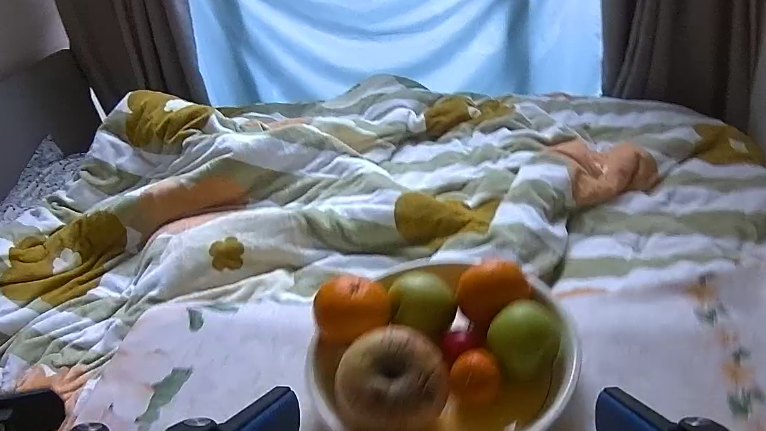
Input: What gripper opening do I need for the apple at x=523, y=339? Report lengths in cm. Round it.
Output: 5 cm.
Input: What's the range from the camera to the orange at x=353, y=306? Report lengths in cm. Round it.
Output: 34 cm.
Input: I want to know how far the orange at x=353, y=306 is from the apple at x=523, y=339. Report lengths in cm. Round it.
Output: 12 cm.
